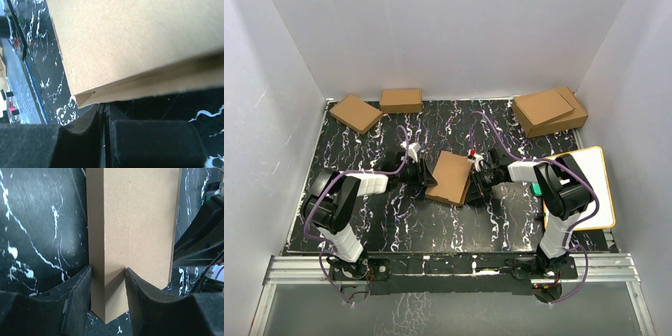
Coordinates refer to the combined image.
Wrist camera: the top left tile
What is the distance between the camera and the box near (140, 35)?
I'd say 0.075 metres.

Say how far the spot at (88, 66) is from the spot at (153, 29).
That's roughly 0.064 metres.

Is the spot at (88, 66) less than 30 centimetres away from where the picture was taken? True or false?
true

